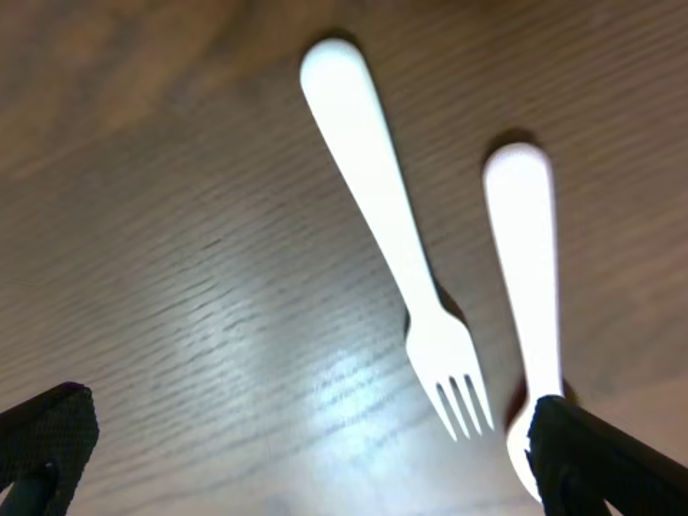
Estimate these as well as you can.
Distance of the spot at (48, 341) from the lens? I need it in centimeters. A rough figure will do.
Roughly 19 centimeters from the viewpoint.
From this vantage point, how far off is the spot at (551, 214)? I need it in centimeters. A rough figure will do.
Close to 18 centimeters.
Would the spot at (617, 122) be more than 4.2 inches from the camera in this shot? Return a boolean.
true
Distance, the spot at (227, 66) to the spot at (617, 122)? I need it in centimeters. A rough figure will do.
Approximately 14 centimeters.
